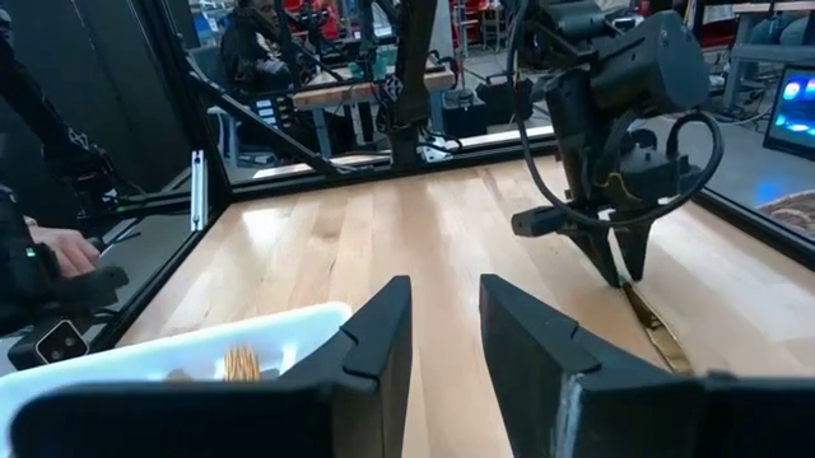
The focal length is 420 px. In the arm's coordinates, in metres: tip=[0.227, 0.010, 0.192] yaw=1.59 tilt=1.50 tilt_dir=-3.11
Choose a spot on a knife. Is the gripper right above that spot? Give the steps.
Knife: pixel (656, 323)
Spot straight below the gripper: below the image
Error right in the image ≈ 0.182 m
Error up in the image ≈ 0.205 m
Image right, in the arm's axes = (cos(yaw), sin(yaw)) = (cos(1.59), sin(1.59)) = (-0.019, 1.000)
Image up, in the arm's axes = (-sin(yaw), cos(yaw)) = (-1.000, -0.019)
Move = error right × image right + error up × image up = 0.182 × (-0.019, 1.000) + 0.205 × (-1.000, -0.019) = (-0.208, 0.178) m
New position = tip + move = (0.227, 0.010) + (-0.208, 0.178) = (0.019, 0.188) m
Length of the move = √((-0.208)² + 0.178²) = 0.274 m
Lined up (within 0.02 m)? 0.274 ≥ 0.02, so no
